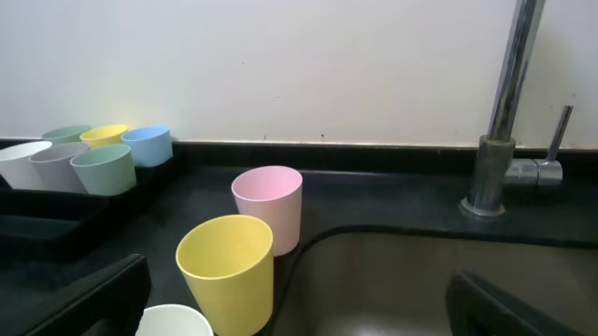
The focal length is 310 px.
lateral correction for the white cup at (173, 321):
left
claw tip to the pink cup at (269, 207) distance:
20.4 cm
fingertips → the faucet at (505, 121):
34.3 cm
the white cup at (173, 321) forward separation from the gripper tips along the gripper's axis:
9.7 cm
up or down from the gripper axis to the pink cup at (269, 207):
down
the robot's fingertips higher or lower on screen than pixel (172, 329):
higher
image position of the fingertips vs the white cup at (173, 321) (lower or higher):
higher
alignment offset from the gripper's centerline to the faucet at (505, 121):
right by 22.5 cm, down by 3.5 cm
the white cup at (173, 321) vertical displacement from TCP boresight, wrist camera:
down by 16.2 cm
